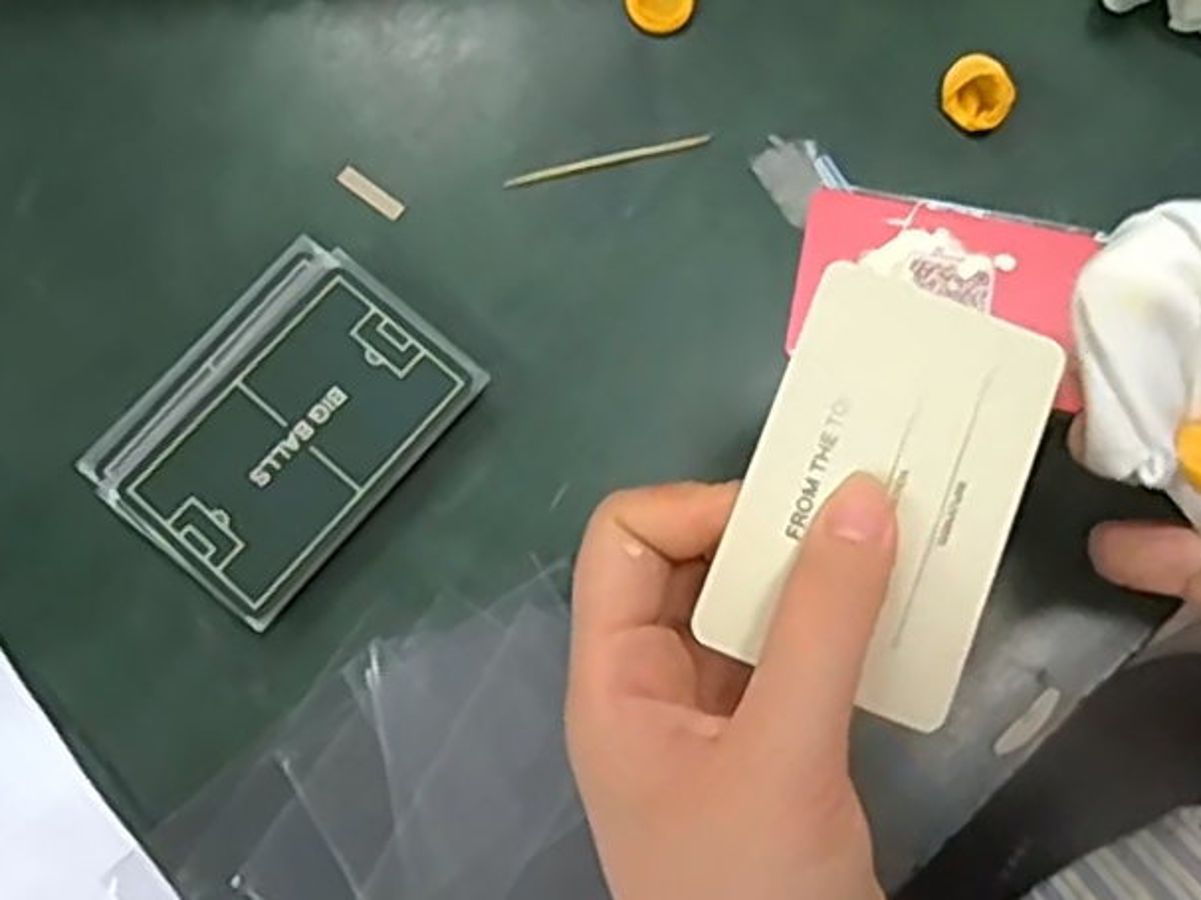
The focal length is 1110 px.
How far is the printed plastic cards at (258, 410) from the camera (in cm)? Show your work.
Edges: (397, 295), (162, 551)
Real size ≈ 9.5 cm
Size in the image = sqrt((397 - 162)^2 + (551 - 295)^2) = 348 px
Depth = focal length * real size / size in the image = 1110 * 9.5 / 348 = 30.3 cm
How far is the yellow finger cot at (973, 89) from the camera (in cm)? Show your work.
Edges: (978, 52), (978, 134)
Real size ≈ 2.4 cm
Size in the image = 134 - 52 = 82 px
Depth = focal length * real size / size in the image = 1110 * 2.4 / 82 = 32.5 cm
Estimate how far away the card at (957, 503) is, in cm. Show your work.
Edges: (999, 319), (854, 703)
Real size ≈ 8.4 cm
Size in the image = sqrt((999 - 854)^2 + (703 - 319)^2) = 410 px
Depth = focal length * real size / size in the image = 1110 * 8.4 / 410 = 22.7 cm
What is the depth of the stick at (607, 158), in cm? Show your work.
Edges: (503, 184), (711, 137)
Real size ≈ 6.4 cm
Size in the image = sqrt((711 - 503)^2 + (184 - 137)^2) = 213 px
Depth = focal length * real size / size in the image = 1110 * 6.4 / 213 = 33.4 cm
